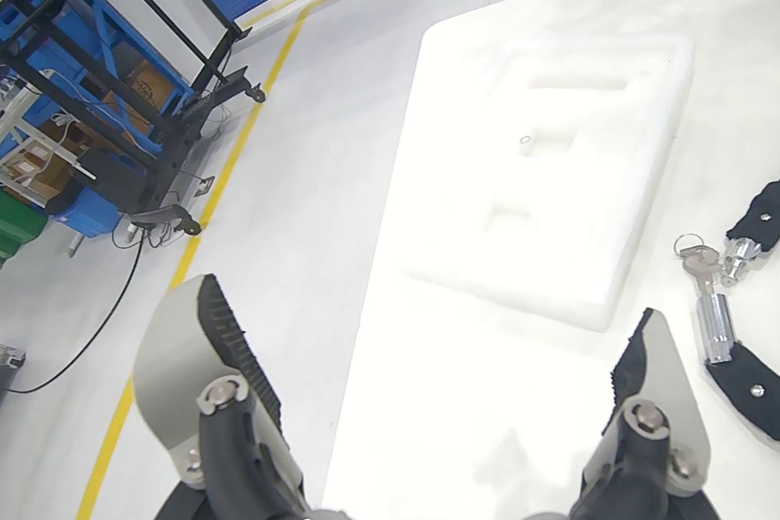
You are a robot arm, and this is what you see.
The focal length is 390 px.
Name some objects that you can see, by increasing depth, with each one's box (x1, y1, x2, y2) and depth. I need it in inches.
1. silver key: [679, 244, 722, 296], 11.3 in
2. white foam block: [402, 32, 693, 330], 13.1 in
3. cardboard box: [4, 121, 82, 200], 85.2 in
4. blue plastic bin: [54, 188, 121, 238], 88.8 in
5. cardboard box: [83, 60, 174, 149], 97.1 in

